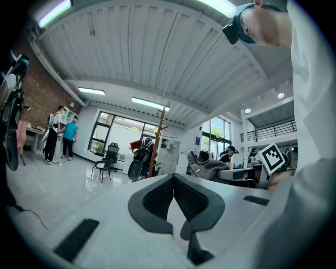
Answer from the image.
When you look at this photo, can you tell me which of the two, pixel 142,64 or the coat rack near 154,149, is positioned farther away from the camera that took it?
Pixel 142,64
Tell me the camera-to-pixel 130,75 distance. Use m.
1.72 m
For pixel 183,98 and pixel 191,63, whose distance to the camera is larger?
Pixel 183,98
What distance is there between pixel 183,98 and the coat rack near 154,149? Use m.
2.09 m
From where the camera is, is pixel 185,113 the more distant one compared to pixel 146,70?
Yes
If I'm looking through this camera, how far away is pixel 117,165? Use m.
2.95 m
